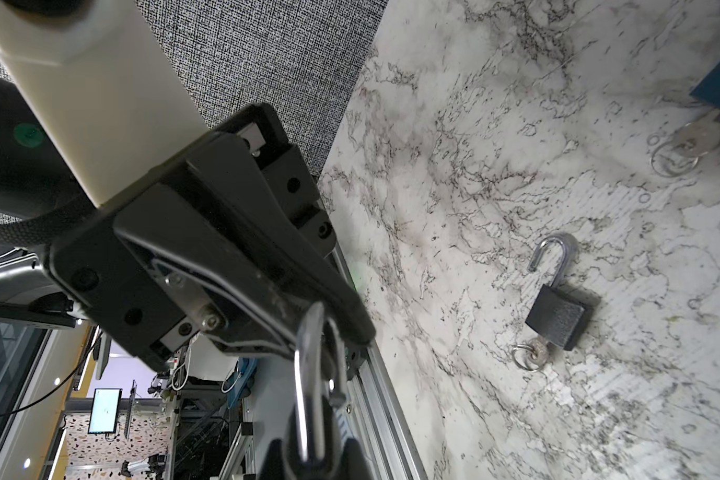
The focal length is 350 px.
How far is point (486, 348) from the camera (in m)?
0.275
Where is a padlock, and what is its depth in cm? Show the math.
Position in the image: (560, 316)
Edge pixels: (557, 345), (563, 233)
Size in the image = sqrt((563 - 557)^2 + (345 - 233)^2) = 112 px
Actual size ≈ 6.9 cm
Distance = focal length * actual size / size in the image = 350 * 6.9 / 112 = 21.6 cm
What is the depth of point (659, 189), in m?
0.191
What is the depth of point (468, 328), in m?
0.294
